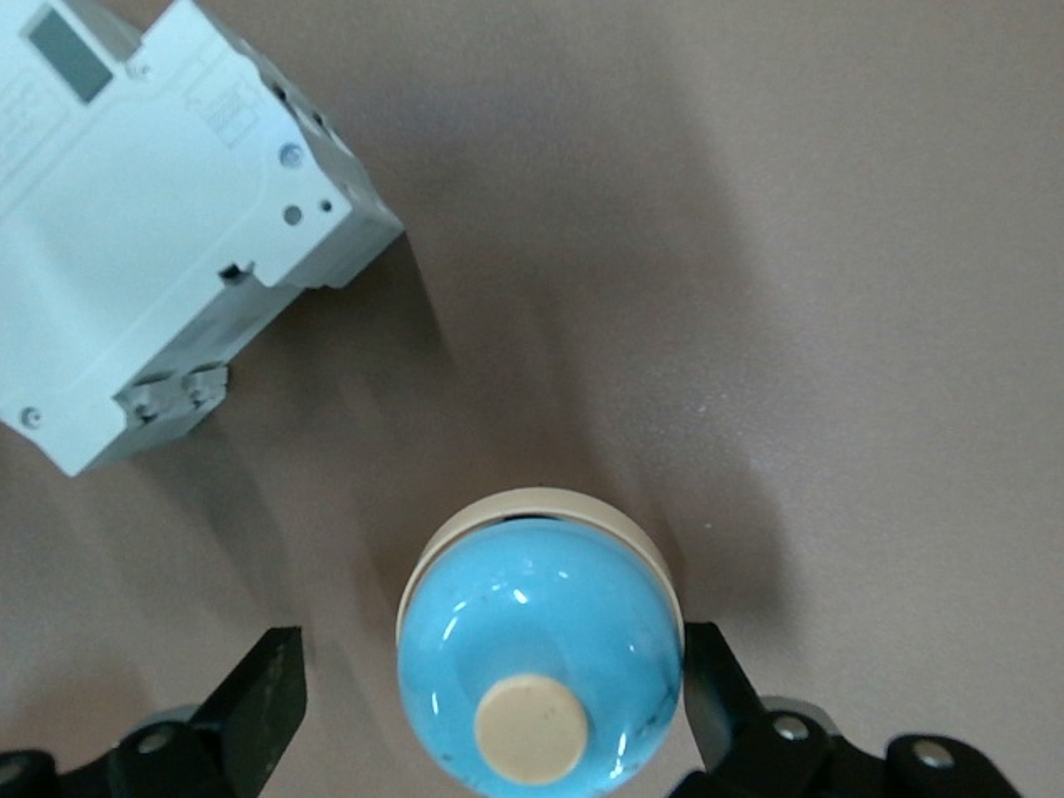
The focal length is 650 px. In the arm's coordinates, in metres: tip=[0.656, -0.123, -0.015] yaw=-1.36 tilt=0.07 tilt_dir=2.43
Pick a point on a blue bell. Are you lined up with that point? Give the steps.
Blue bell: at (541, 657)
Going straight down, the gripper lands at: (493, 635)
Error right in the image ≈ 0.014 m
Error up in the image ≈ 0.023 m (as if seen from straight overhead; perspective puts the point's pixel below the landing spot)
Image right, in the arm's axes = (cos(yaw), sin(yaw)) = (cos(-1.36), sin(-1.36)) = (0.209, -0.978)
Image up, in the arm's axes = (-sin(yaw), cos(yaw)) = (0.978, 0.209)
Move = error right × image right + error up × image up = 0.014 × (0.209, -0.978) + 0.023 × (0.978, 0.209) = (0.025, -0.009) m
Target = tip + move = (0.656, -0.123) + (0.025, -0.009) = (0.681, -0.132) m
Length of the move = √(0.025² + (-0.009)²) = 0.027 m
Lined up (within 0.02 m)? 0.027 ≥ 0.02, so no
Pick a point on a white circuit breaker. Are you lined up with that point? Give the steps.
White circuit breaker: at (168, 216)
Going straight down, the gripper lands at: (493, 635)
Error right in the image ≈ -0.048 m
Error up in the image ≈ 0.099 m
Image right, in the arm's axes = (cos(yaw), sin(yaw)) = (cos(-1.36), sin(-1.36)) = (0.209, -0.978)
Image up, in the arm's axes = (-sin(yaw), cos(yaw)) = (0.978, 0.209)
Move = error right × image right + error up × image up = -0.048 × (0.209, -0.978) + 0.099 × (0.978, 0.209) = (0.087, 0.068) m
Target = tip + move = (0.656, -0.123) + (0.087, 0.068) = (0.743, -0.055) m
Length of the move = √(0.087² + 0.068²) = 0.110 m
Lined up (within 0.02 m)? 0.110 ≥ 0.02, so no
